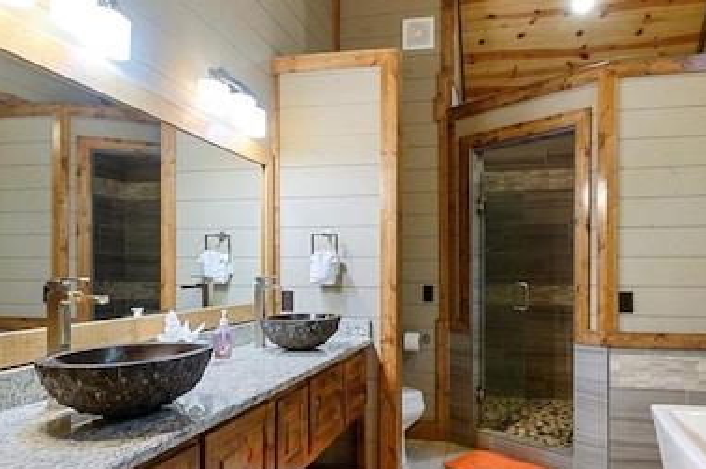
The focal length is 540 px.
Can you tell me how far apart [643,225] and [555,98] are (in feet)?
3.01

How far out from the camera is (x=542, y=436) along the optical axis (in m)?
3.41

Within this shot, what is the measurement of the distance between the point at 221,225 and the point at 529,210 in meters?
2.75

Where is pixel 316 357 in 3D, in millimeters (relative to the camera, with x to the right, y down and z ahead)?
(-142, 498, 2141)

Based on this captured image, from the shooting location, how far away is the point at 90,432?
44.9 inches

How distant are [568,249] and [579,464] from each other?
69.9 inches

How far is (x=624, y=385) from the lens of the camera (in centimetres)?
281

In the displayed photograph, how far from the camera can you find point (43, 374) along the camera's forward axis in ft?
3.81

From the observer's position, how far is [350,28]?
4.17 meters

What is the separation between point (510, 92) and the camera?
3491 millimetres

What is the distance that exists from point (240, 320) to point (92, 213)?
3.14ft

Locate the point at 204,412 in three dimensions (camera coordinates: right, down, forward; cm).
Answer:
(-36, 43, 130)

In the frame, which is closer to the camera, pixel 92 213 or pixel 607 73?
pixel 92 213

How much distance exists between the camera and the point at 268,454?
161cm

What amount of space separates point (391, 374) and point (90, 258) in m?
1.54

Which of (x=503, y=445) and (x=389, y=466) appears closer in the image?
(x=389, y=466)

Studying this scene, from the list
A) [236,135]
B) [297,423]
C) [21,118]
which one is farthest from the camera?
[236,135]

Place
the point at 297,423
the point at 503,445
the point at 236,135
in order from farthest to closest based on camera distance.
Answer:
the point at 503,445
the point at 236,135
the point at 297,423

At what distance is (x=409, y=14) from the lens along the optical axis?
402 centimetres

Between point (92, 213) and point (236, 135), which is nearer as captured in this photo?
point (92, 213)

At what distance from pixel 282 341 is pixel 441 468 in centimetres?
153

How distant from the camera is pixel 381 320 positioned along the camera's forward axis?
2.75m

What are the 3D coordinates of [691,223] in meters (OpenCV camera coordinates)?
(1.80, -0.06, 2.77)
